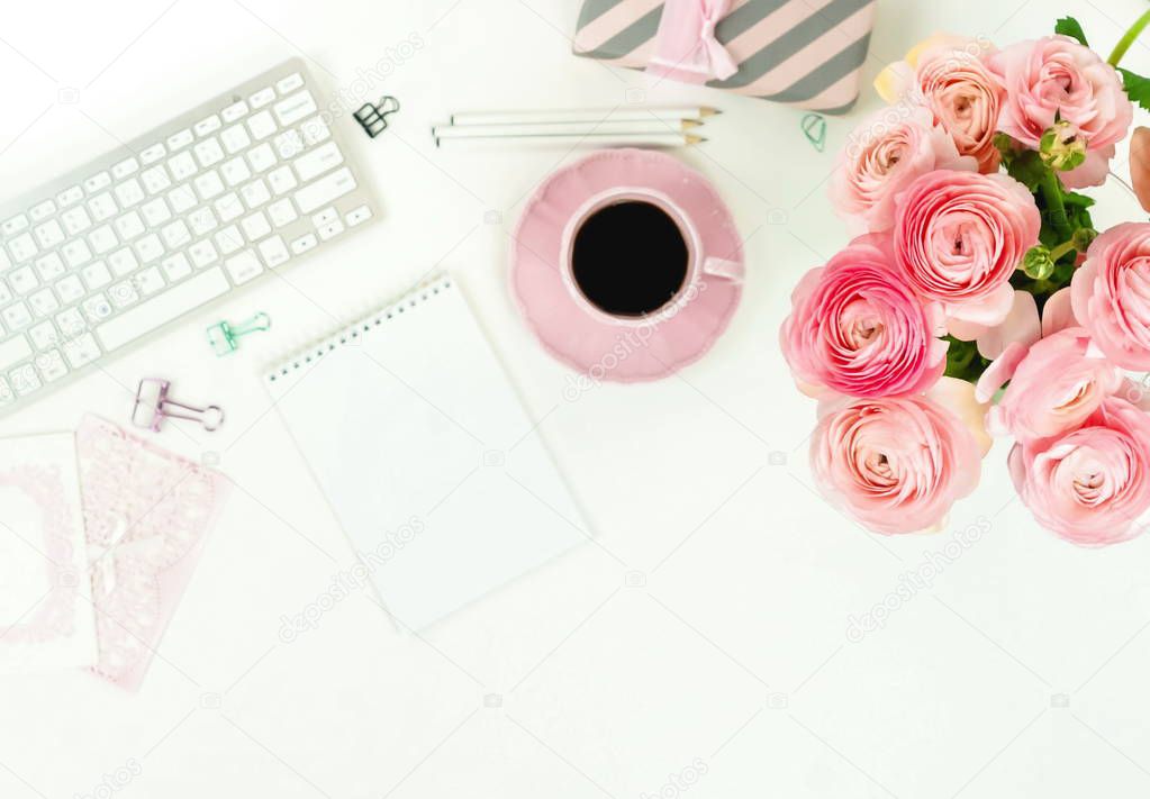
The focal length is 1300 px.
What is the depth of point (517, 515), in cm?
89.6
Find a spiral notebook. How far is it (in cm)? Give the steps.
Location: (427, 455)
Edge pixels: (351, 325), (499, 583)
Size in the image = √((499 − 351)² + (583 − 325)²) = 297 px
True size ≈ 20.5 cm
Distance = focal length × true size ÷ size in the image = 1300 × 20.5 ÷ 297 = 89.7 cm
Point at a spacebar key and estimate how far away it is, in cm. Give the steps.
Location: (162, 308)
Edge pixels: (100, 342), (226, 278)
Size in the image = √((226 − 100)² + (342 − 278)²) = 141 px
True size ≈ 9.5 cm
Distance = focal length × true size ÷ size in the image = 1300 × 9.5 ÷ 141 = 87.6 cm
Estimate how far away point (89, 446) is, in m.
0.895
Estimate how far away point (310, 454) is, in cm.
89.2
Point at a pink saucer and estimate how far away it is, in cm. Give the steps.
Location: (603, 329)
Edge pixels: (557, 172), (693, 361)
Size in the image = √((693 − 557)² + (361 − 172)²) = 233 px
True size ≈ 15.4 cm
Distance = focal length × true size ÷ size in the image = 1300 × 15.4 ÷ 233 = 85.9 cm
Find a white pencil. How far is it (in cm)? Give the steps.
Location: (582, 115)
Edge pixels: (451, 119), (720, 112)
Size in the image = √((720 − 451)² + (119 − 112)²) = 269 px
True size ≈ 18.1 cm
Distance = focal length × true size ÷ size in the image = 1300 × 18.1 ÷ 269 = 87.5 cm
